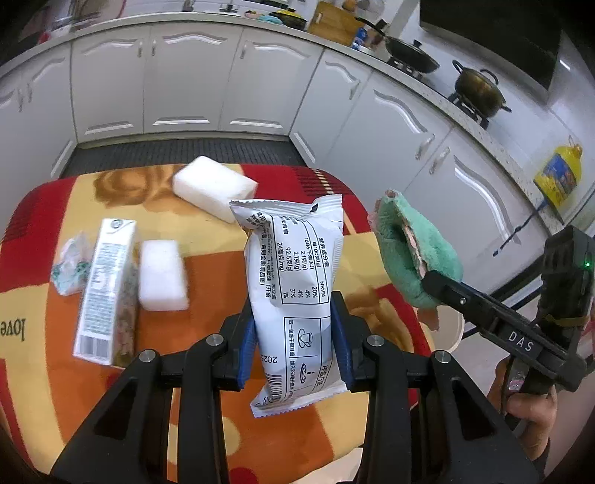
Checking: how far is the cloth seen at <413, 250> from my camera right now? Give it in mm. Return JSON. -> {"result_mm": 145}
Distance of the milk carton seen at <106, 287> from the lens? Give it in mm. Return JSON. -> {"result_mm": 122}
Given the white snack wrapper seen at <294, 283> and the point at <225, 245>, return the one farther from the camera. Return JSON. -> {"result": "point at <225, 245>"}
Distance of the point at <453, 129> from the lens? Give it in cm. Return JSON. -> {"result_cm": 50.2}
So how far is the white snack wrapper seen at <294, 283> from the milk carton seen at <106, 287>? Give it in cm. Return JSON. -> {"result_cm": 14.0}
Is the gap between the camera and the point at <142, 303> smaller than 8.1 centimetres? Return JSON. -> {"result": false}
